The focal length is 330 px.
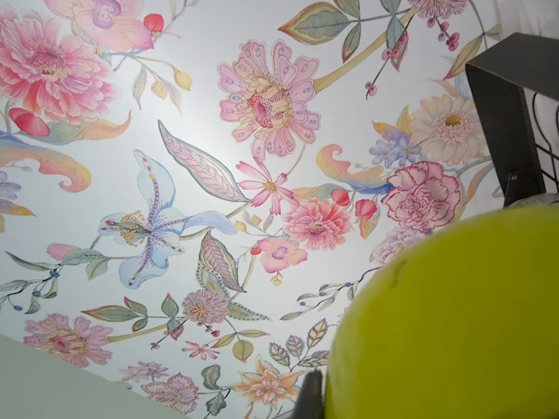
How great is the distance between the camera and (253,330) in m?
0.730

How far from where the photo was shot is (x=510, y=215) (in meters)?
0.066

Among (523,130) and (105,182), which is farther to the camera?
(105,182)

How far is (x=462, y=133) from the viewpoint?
1.534 feet

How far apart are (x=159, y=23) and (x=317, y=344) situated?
0.670 meters

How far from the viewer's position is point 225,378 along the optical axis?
83.0cm

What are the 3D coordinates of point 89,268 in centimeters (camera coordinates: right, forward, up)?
(-31.2, 60.7, -9.3)

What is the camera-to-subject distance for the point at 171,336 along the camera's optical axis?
72.5 centimetres

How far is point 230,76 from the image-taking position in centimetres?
42.9

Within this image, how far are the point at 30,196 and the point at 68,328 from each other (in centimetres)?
28.7

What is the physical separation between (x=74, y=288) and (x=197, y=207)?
27.5 cm

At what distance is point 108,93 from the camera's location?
0.440 meters

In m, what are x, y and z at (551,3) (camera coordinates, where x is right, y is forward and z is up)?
(0.233, 0.242, 0.166)

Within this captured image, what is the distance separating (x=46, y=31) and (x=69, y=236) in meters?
0.287

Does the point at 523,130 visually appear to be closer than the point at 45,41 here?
Yes

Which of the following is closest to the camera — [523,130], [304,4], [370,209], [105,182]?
[523,130]

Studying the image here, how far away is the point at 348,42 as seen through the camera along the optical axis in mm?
404

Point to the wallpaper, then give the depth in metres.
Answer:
(179,181), 0.516 metres
